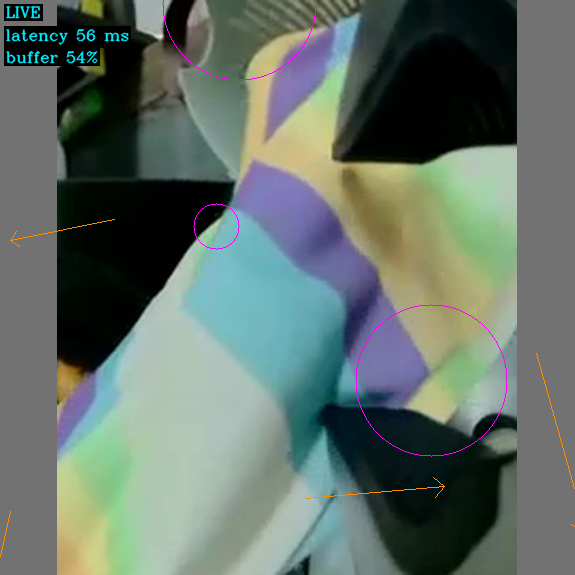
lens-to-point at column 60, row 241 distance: 21.7 cm
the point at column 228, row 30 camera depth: 23.8 cm
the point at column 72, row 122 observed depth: 66.7 cm
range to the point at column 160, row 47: 54.2 cm
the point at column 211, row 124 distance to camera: 21.6 cm
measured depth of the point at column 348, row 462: 7.1 cm
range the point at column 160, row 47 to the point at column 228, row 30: 45.7 cm
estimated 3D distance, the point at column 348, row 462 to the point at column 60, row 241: 25.8 cm
